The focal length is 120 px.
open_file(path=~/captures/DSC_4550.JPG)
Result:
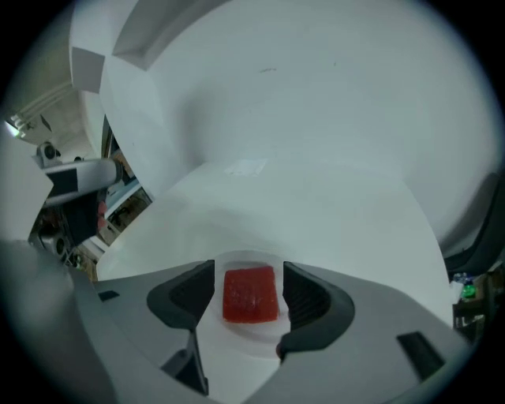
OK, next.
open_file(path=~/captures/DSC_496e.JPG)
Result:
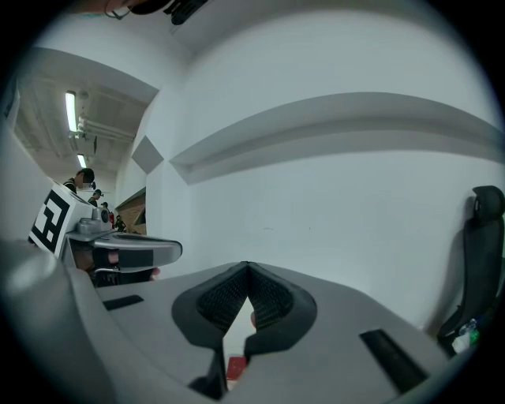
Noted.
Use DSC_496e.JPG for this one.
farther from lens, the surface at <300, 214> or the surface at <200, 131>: the surface at <200, 131>
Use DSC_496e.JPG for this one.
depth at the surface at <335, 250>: 37.6 centimetres
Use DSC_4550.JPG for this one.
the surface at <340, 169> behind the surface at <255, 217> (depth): 5.8 centimetres
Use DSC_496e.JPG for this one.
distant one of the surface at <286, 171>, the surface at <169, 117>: the surface at <169, 117>
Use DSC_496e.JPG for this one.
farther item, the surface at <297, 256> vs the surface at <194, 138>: the surface at <194, 138>
